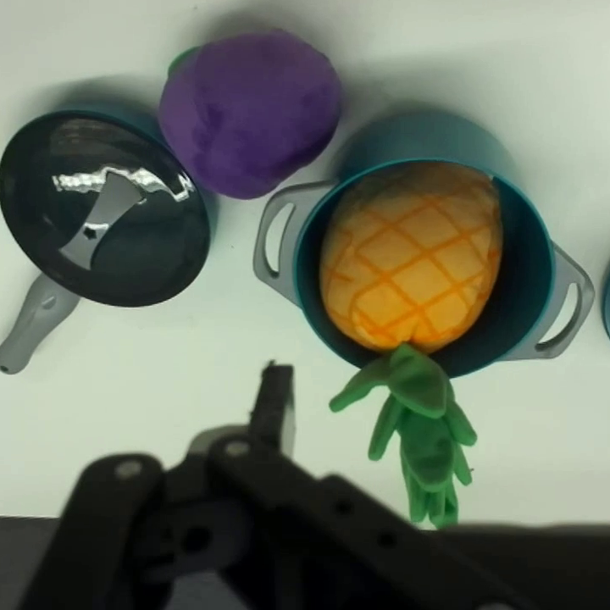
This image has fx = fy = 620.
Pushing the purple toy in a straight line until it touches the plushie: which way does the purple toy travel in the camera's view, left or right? right
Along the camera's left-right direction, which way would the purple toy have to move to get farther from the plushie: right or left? left
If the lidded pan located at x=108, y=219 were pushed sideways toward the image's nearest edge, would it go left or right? left
